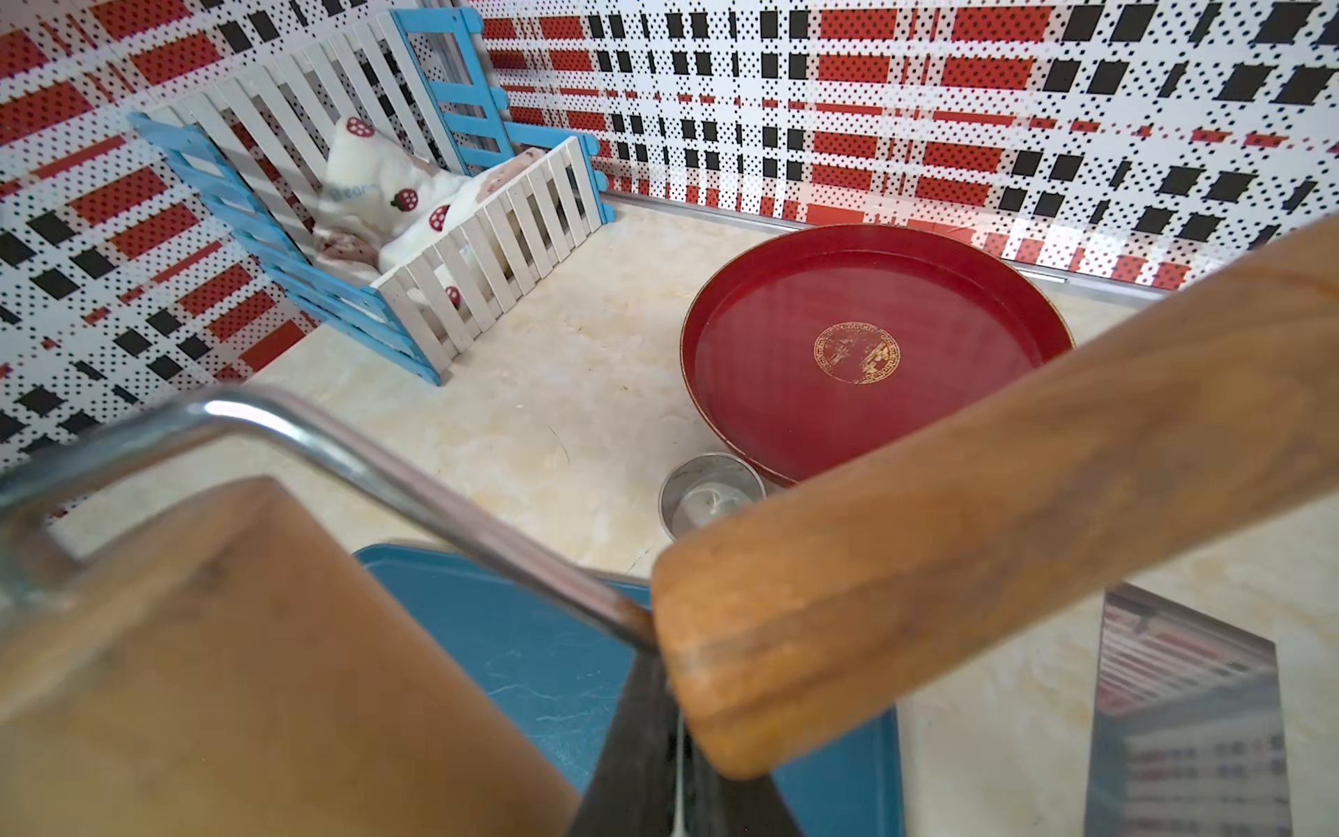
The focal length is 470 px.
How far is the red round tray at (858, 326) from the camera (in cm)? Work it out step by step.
Real span ~ 30.2 cm
Edges: (695, 403), (1001, 262)
Span in pixels = sqrt((1001 - 695)**2 + (403 - 262)**2) = 337 px
Depth = focal length * real span / span in pixels = 470 * 30.2 / 337 = 42.1 cm
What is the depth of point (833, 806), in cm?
23.1
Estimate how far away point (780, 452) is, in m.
0.360
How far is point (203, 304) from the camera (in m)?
0.510
